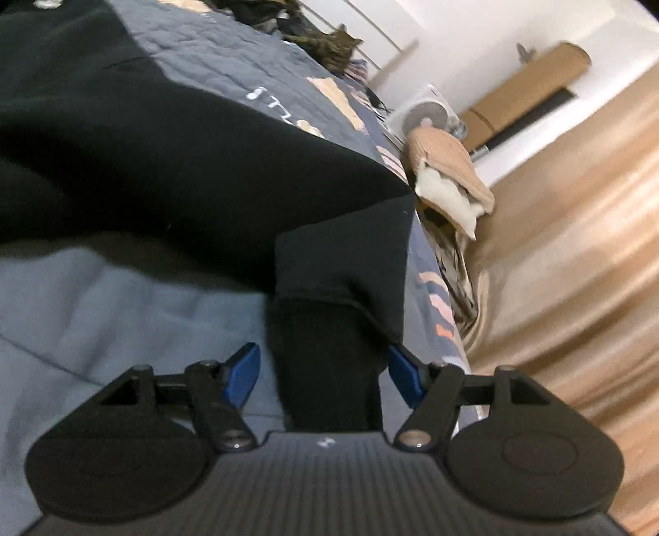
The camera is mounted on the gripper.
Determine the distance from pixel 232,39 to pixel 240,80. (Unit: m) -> I'd say 0.227 meters.
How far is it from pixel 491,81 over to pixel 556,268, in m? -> It comes to 1.284 meters.
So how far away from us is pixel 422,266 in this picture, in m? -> 0.407 meters.
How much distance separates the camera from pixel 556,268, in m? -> Around 0.834 meters.
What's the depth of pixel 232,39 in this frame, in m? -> Pixel 232,39 sits about 0.429 meters away.
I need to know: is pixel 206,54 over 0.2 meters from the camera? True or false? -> true
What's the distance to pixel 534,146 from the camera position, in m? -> Roughly 1.111 meters from the viewpoint.
